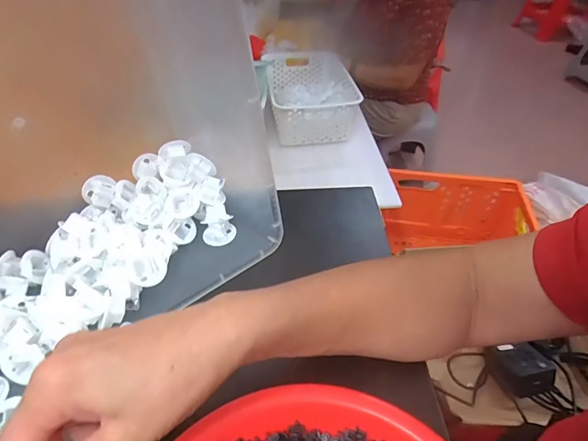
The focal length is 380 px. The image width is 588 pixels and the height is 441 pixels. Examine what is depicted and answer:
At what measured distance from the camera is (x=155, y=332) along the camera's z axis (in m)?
0.202

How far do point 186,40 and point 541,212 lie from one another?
122.7cm

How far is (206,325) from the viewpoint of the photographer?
0.677 ft

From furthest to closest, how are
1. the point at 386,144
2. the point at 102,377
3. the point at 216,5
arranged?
the point at 386,144 > the point at 216,5 > the point at 102,377

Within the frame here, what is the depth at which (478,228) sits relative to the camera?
53.33 inches

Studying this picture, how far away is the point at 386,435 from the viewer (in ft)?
0.813

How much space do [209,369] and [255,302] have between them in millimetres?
46

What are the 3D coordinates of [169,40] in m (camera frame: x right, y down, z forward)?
(-0.113, -0.162, 0.345)

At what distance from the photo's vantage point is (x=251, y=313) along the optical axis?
0.216m

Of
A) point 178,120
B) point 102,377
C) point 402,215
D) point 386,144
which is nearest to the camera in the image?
point 102,377

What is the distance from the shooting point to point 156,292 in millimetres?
339

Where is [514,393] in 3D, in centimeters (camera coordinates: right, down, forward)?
(37.2, 29.3, 64.6)

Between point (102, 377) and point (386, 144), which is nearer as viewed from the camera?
point (102, 377)

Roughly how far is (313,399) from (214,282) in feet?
0.456

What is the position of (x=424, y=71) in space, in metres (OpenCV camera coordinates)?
(0.535, -0.613, 1.574)

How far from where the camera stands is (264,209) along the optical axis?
15.45 inches

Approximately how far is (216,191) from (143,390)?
231 millimetres

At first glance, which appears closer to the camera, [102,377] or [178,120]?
[102,377]

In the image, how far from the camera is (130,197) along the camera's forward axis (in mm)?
400

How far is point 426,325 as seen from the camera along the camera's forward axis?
26.9cm

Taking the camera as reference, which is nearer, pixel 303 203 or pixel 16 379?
pixel 16 379

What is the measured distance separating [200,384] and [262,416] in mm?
85

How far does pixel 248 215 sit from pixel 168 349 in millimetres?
216
